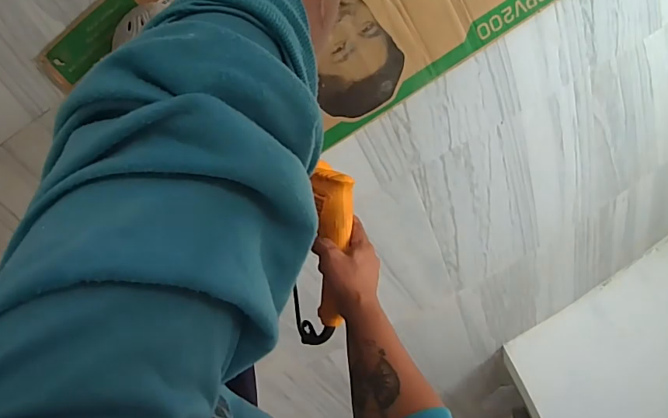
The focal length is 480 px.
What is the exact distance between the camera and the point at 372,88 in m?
1.008

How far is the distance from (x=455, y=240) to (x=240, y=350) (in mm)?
1300

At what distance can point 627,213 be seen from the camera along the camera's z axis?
160.9cm

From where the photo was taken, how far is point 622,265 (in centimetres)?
186.3

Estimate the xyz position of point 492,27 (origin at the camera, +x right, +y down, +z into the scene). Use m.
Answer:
(0.368, -0.393, 0.981)

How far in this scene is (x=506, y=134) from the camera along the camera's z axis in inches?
47.49

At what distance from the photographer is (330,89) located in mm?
981

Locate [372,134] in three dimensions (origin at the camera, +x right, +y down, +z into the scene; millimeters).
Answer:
(89, -171, 1099)

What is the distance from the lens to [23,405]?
0.333ft

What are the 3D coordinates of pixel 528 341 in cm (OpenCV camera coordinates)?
(82.4, 56.1, 184.5)

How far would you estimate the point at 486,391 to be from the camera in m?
2.206

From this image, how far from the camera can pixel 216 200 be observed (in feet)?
0.480

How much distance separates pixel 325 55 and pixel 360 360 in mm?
645

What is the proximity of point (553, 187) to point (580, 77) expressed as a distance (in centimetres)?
36.9

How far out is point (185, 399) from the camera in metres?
0.134
